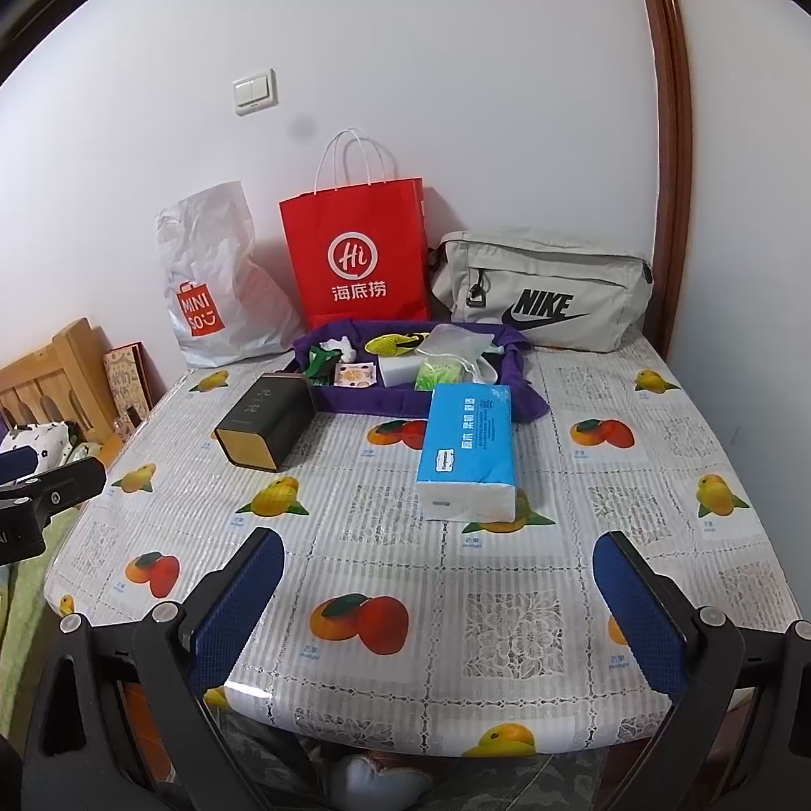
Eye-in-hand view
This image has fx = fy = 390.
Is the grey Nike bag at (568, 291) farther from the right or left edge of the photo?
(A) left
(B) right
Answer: (A) left
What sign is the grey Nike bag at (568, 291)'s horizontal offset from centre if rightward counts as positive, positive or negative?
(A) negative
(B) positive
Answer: (B) positive
